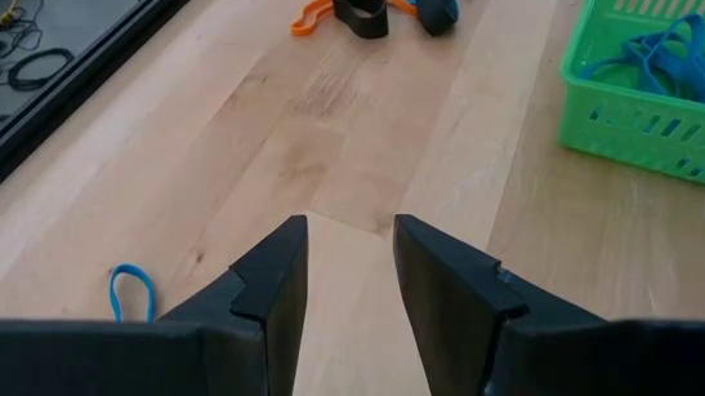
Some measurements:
> Forward distance along the tool axis, fingertips to the green basket at pixel (651, 75)?
approximately 13.7 centimeters
> Q: lateral offset of the green basket at pixel (651, 75) from the end effector's fingertips.
right by 17.7 centimeters
